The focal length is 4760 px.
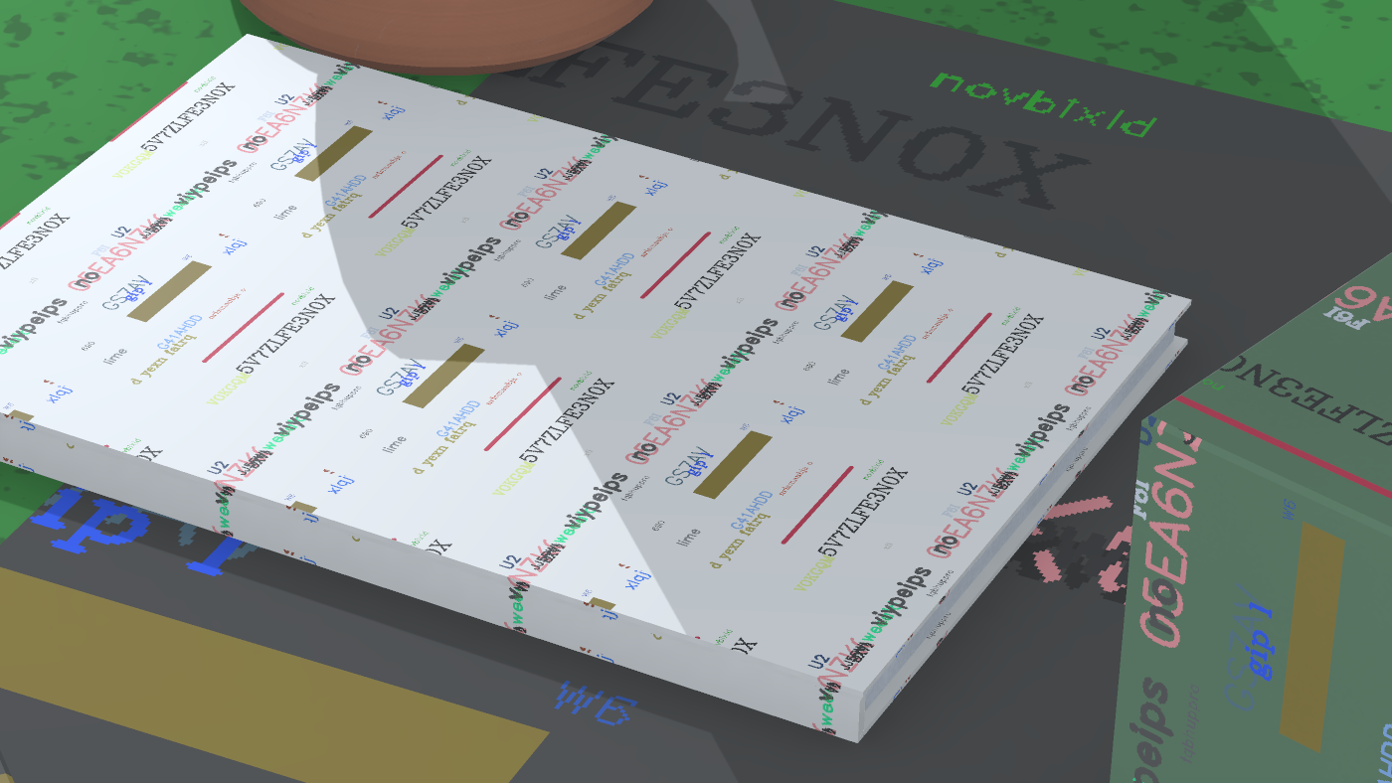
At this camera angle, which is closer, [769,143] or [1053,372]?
[1053,372]

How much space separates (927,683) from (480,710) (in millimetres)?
69

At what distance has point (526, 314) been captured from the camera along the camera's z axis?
2.647 ft

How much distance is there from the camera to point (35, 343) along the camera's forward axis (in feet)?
2.610

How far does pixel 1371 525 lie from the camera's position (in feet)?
2.007

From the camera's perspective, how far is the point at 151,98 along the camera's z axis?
885mm

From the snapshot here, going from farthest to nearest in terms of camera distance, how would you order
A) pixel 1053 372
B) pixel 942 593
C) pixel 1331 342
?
pixel 1053 372 → pixel 942 593 → pixel 1331 342

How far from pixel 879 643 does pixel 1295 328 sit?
0.350 feet

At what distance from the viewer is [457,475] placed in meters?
0.765

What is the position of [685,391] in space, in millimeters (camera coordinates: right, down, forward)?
(-2, 0, 788)

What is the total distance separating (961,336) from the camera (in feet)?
2.638

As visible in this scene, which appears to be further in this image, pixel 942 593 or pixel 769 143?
pixel 769 143

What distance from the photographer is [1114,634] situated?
74.8 cm

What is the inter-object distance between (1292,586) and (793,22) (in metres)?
0.311

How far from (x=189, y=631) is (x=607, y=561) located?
66 mm

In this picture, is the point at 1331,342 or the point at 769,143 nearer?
the point at 1331,342

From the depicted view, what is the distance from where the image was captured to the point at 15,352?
2.602 feet

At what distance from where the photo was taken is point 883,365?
0.796 metres

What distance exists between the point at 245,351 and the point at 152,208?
0.164ft

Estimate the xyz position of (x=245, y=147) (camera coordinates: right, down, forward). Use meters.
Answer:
(-0.081, -0.044, 0.852)

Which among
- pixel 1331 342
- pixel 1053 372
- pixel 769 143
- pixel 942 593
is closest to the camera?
pixel 1331 342

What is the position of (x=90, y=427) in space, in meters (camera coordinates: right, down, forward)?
(-0.098, 0.006, 0.775)

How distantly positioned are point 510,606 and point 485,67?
175 mm
